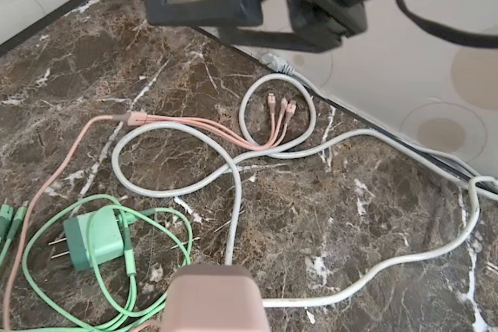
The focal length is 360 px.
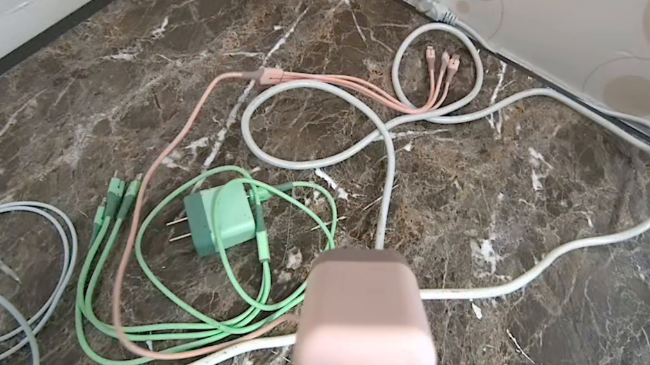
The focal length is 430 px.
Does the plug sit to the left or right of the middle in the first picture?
left

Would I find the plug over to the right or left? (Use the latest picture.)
left

